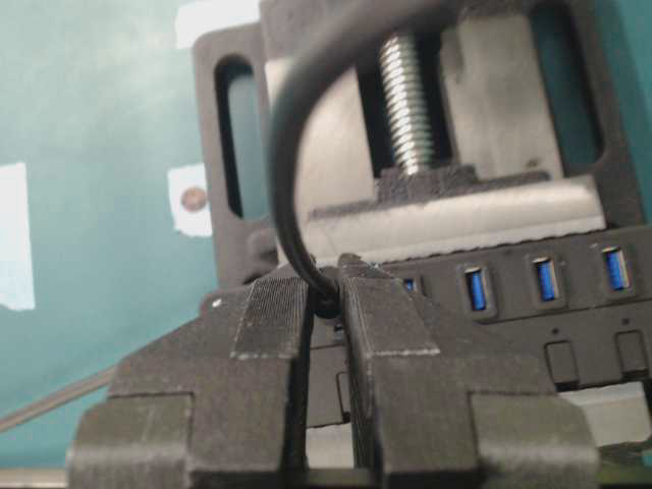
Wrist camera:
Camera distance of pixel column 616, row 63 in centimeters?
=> 26.6 cm.
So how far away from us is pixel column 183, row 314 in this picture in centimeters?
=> 26.5 cm.
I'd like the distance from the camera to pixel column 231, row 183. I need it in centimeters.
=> 26.9 cm.
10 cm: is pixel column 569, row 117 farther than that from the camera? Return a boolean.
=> True
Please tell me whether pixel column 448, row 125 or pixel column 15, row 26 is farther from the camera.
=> Pixel column 15, row 26.
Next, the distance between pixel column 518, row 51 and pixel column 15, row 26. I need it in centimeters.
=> 21.6 cm.
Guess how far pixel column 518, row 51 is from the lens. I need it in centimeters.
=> 24.0 cm.
